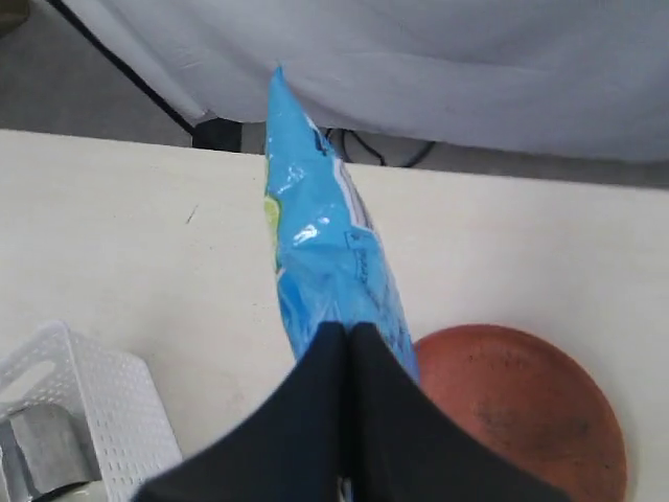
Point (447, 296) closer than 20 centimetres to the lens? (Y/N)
N.

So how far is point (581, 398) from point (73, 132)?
190.1 centimetres.

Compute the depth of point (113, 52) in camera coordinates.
109.0 centimetres.

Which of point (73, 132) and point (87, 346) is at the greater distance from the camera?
Point (73, 132).

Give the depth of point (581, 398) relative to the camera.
29.7 centimetres.

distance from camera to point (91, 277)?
50.8 centimetres.

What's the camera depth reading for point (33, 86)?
202.4 centimetres.

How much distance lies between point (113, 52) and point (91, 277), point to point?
75.1 centimetres.

